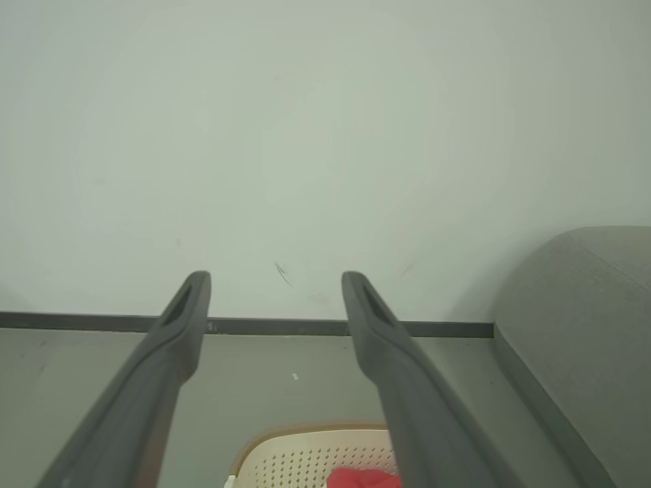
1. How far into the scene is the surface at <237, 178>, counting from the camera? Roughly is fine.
Approx. 55 centimeters.
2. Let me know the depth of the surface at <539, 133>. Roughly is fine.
Approx. 58 centimeters.
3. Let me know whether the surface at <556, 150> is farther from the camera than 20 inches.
Yep.
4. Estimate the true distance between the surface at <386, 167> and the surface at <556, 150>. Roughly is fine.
Approx. 29 centimeters.
